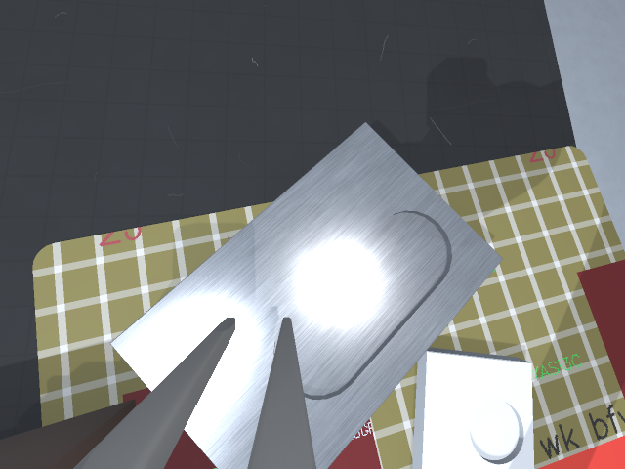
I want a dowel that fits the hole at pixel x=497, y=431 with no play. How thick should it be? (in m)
roughly 0.034 m
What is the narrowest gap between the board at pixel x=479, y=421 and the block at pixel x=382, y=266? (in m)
roughly 0.008 m
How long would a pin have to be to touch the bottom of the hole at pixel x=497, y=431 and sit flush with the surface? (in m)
roughly 0.003 m
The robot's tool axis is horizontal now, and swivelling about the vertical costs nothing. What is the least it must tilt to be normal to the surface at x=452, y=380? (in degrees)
roughly 90 degrees
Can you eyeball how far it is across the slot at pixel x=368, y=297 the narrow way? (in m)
roughly 0.048 m
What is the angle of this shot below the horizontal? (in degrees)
roughly 79 degrees
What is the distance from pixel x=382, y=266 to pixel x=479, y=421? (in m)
roughly 0.110 m
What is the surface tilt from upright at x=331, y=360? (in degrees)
roughly 90 degrees
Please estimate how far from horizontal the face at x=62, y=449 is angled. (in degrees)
roughly 90 degrees
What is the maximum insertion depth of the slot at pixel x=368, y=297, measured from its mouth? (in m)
roughly 0.004 m
